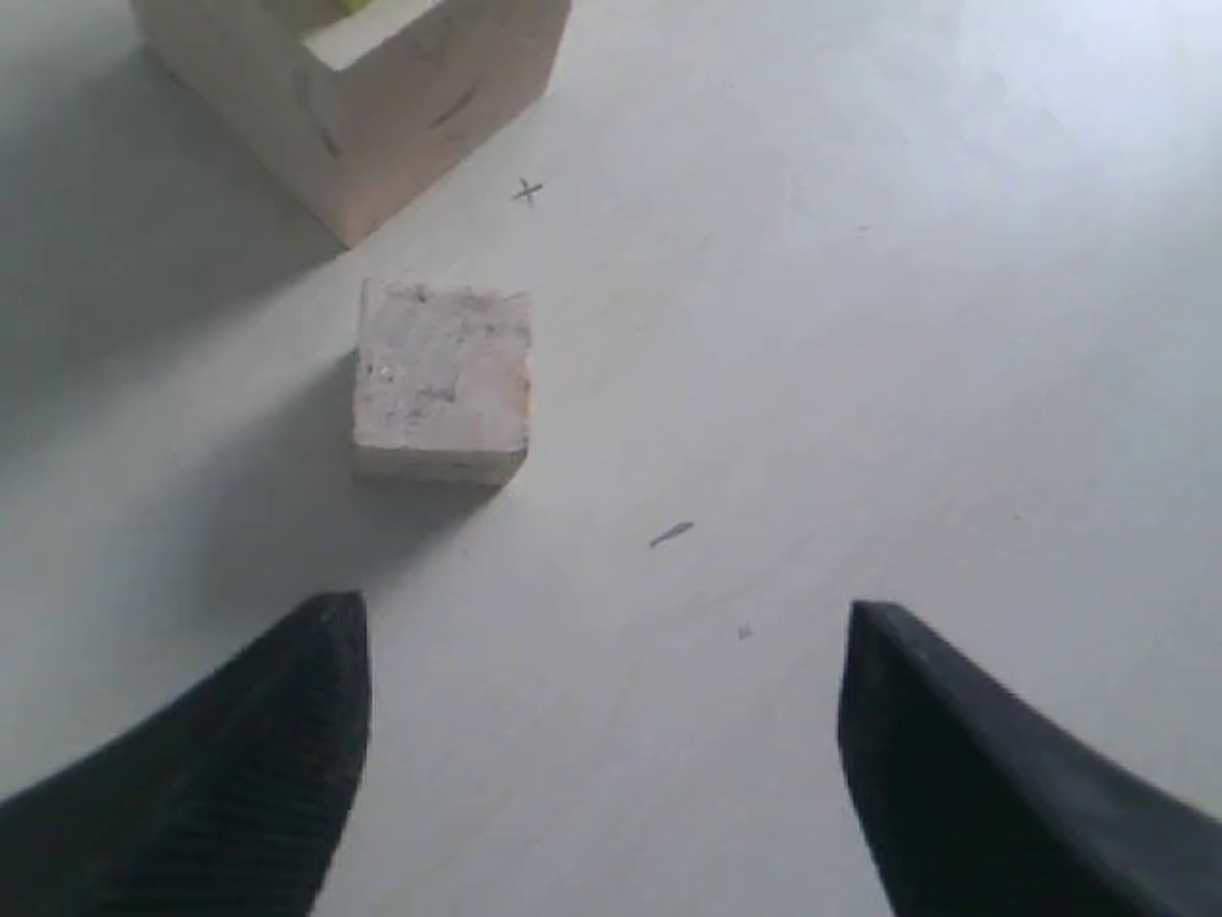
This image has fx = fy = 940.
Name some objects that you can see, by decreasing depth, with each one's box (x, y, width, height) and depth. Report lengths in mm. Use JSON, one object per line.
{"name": "white wooden block", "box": [353, 281, 178, 204], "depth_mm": 210}
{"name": "white wooden block", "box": [132, 0, 439, 245], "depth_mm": 201}

